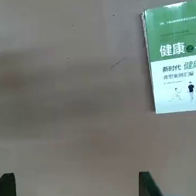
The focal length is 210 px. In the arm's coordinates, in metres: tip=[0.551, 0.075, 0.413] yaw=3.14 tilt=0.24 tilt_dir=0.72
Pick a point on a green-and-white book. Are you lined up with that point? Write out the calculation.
Green-and-white book: at (190, 51)
Going straight down, the gripper lands at: (116, 78)
Error right in the image ~ 0.162 m
Error up in the image ~ 0.069 m
Image right, in the arm's axes = (cos(yaw), sin(yaw)) = (cos(3.14), sin(3.14)) = (-1.000, 0.002)
Image up, in the arm's axes = (-sin(yaw), cos(yaw)) = (-0.002, -1.000)
Move = error right * image right + error up * image up = 0.162 * (-1.000, 0.002) + 0.069 * (-0.002, -1.000) = (-0.162, -0.069) m
New position = tip + move = (0.551, 0.075) + (-0.162, -0.069) = (0.389, 0.006) m
Distance to move = sqrt((-0.162)**2 + (-0.069)**2) = 0.176 m
Lined up (within 0.02 m)? 0.176 >= 0.02, so no
